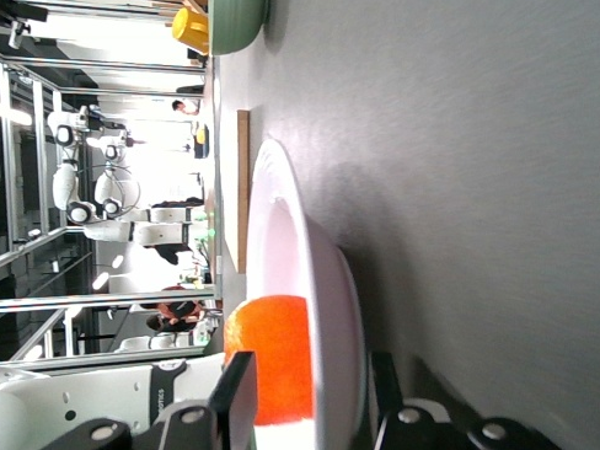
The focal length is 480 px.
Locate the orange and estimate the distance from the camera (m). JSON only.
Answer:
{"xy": [273, 355], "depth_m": 0.197}

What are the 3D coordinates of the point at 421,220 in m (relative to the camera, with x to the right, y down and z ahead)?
(0.041, -0.001, 0.158)

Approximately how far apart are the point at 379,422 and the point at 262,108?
0.438 metres

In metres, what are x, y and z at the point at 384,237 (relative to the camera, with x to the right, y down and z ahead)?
(0.034, 0.005, 0.189)

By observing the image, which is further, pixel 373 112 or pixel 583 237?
pixel 373 112

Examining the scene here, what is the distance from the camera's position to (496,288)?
4.64 inches

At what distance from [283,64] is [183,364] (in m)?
0.572

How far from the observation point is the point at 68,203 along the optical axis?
8.212ft

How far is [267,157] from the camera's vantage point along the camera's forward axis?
25.8 centimetres

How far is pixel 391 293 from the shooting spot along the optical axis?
7.22 inches

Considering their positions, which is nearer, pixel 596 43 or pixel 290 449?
pixel 596 43

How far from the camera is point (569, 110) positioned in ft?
0.304

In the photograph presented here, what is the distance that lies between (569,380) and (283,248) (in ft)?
0.722

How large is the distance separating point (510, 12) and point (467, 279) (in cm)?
7.0

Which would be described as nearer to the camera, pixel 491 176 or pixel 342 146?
pixel 491 176

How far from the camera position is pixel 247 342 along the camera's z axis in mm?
205

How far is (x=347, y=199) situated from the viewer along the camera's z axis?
0.235 m

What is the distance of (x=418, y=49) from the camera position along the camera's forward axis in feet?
0.517
